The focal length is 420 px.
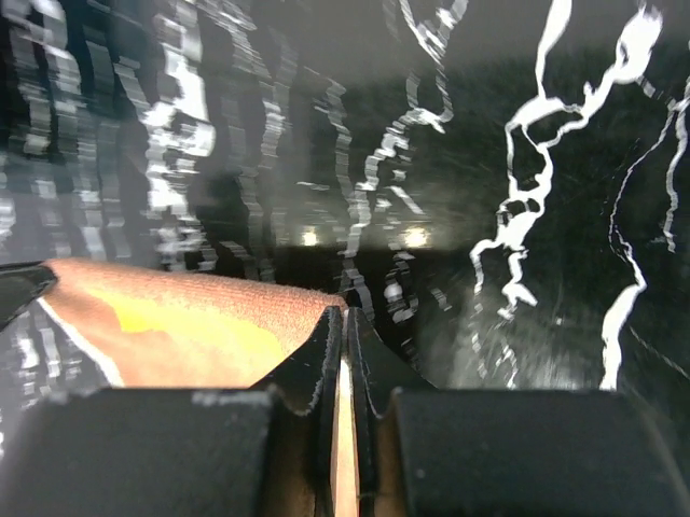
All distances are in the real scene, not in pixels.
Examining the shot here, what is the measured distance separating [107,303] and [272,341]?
12.5 centimetres

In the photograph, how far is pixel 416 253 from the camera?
7.66 inches

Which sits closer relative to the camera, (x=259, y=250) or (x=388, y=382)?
(x=388, y=382)

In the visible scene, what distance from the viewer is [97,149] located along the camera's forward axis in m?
0.305

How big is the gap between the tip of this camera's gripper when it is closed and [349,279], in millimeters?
68

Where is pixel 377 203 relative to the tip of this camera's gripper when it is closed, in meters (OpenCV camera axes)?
(0.015, -0.048, 0.050)

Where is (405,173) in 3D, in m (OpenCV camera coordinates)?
(0.025, -0.040, 0.190)

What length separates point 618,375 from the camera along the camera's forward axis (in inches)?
6.37

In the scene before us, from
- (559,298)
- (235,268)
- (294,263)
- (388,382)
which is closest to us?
(388,382)

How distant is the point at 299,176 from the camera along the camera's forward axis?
0.219 meters

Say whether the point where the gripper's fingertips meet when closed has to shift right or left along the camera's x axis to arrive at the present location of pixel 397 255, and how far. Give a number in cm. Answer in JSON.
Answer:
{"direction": "right", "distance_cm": 2.4}

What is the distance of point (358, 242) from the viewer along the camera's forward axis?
20.9 cm

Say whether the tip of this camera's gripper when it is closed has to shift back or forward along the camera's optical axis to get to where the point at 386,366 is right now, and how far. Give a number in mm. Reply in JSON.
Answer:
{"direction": "back", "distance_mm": 58}

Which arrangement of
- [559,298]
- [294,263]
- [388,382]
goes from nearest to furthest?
[388,382]
[559,298]
[294,263]

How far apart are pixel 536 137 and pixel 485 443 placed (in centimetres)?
15.5

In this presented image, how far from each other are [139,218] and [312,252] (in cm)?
14.9

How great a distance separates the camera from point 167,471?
0.030 m

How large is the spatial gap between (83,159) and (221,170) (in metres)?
0.148

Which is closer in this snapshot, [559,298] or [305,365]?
[305,365]

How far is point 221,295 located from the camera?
179 mm

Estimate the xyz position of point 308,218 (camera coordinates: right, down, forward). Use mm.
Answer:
(-21, -24, 222)

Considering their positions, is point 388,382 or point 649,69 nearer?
point 388,382

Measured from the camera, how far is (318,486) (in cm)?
6.4

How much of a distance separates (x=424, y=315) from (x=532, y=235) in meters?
0.060

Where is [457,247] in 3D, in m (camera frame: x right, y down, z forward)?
(0.047, -0.007, 0.184)

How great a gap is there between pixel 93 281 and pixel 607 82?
264 mm

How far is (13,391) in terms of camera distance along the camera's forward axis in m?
0.483
